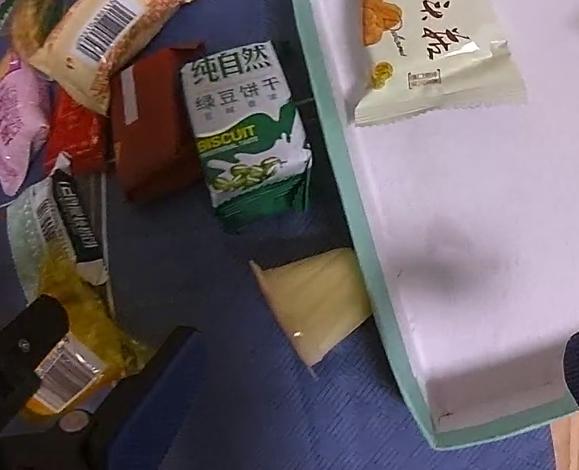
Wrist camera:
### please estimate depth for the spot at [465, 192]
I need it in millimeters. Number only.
154

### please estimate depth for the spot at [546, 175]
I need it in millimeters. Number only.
143

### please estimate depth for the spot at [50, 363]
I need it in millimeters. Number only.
173

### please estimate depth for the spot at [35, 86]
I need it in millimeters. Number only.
228

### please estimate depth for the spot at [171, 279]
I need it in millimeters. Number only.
200

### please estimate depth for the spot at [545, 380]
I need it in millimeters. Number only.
137

